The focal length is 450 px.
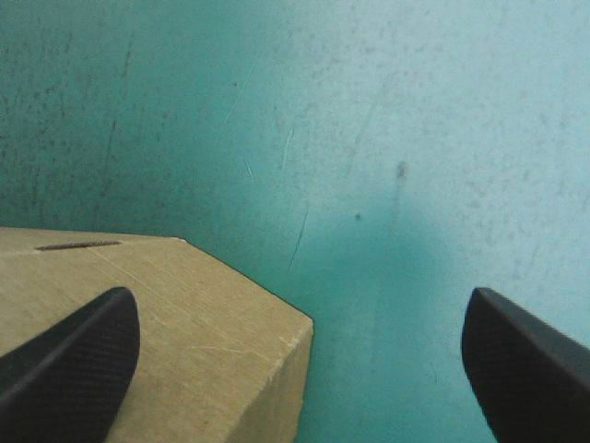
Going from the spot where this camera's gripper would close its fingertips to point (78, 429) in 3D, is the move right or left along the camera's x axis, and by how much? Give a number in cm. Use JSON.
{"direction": "left", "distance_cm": 4.5}

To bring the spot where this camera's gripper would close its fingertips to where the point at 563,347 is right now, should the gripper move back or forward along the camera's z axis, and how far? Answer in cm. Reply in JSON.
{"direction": "back", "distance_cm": 3.3}

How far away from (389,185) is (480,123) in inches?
2.45

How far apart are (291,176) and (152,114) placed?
0.105 metres

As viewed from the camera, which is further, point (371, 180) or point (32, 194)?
point (32, 194)

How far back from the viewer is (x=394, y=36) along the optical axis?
277mm

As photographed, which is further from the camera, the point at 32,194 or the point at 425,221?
the point at 32,194

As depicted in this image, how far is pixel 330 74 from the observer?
284 mm

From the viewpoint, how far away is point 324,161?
283 millimetres

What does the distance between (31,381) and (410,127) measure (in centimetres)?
23.8

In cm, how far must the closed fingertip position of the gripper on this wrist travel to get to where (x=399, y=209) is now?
16.5

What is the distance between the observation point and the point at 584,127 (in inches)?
10.00

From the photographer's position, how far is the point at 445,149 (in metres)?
0.269

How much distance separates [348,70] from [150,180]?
147 mm

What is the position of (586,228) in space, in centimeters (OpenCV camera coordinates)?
(16.0, 1.6, 25.2)

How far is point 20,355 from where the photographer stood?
8.5 cm

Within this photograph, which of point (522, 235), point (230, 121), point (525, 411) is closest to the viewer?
point (525, 411)

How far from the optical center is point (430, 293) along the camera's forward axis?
268mm

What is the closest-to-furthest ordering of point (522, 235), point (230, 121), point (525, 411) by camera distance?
1. point (525, 411)
2. point (522, 235)
3. point (230, 121)

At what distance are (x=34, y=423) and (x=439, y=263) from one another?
0.230m

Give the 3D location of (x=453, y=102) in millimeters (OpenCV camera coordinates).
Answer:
(93, -57, 269)

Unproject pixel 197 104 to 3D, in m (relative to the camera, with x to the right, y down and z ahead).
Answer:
(-0.064, -0.063, 0.301)

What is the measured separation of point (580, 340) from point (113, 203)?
29.4cm

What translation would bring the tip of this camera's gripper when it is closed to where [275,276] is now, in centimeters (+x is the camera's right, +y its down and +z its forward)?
(-1.3, 1.6, 16.5)

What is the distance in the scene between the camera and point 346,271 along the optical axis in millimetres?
279

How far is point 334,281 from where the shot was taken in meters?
0.280
